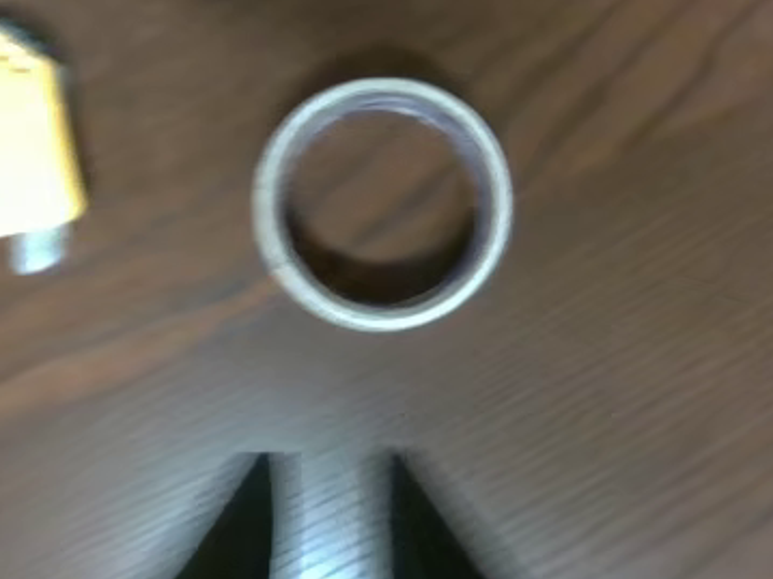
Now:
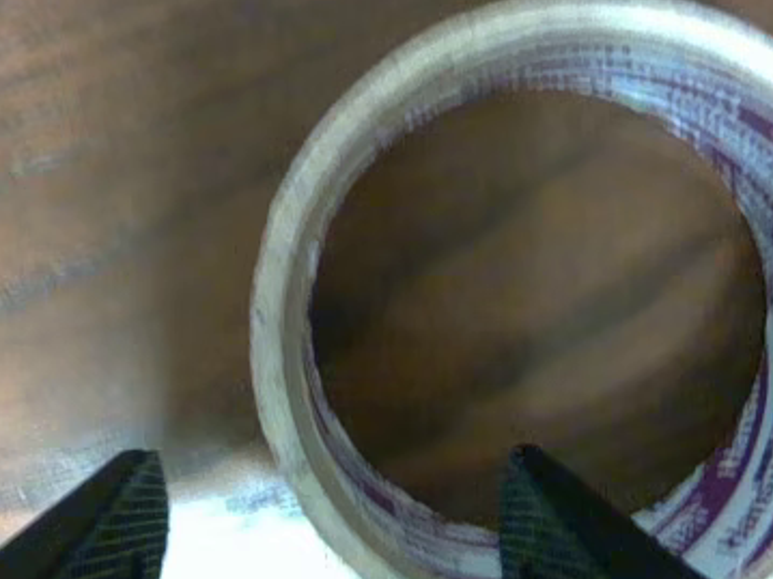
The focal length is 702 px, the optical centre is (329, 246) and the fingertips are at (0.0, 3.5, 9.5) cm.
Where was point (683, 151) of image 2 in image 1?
[429, 133]
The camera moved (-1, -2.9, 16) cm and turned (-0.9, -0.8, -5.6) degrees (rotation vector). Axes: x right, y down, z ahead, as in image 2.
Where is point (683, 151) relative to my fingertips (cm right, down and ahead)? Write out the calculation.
In image 1: (429, 133)
Lens distortion: small
Without the rotation = (429, 133) rotated by (0.9, 0.8, 5.6) degrees = (450, 132)
Parallax in x = 450 - 683 = -233 px
Pixels from centre = 450 - 329 = 121 px
Depth = (focal length · move right - pixels from centre · move ahead) / parallax = (702 · (-1) - 121 · 16) / (-233) = (-702 - 1936) / (-233) = -2638 / (-233) = 11.3 cm
Right of the camera = (x - centre x) · depth / focal length = (683 - 329) · 11.3 / 702 = 5.7 cm
Down from the camera = (y - centre y) · depth / focal length = (151 - 246) · 11.3 / 702 = -1.5 cm
From the fingertips = (right, down, depth) - fingertips = (5.7, -1.5, 11.3) - (0.0, 3.5, 9.5) = (5.7, -5.0, 1.8) cm
Would the fingertips close on that exact spot? no
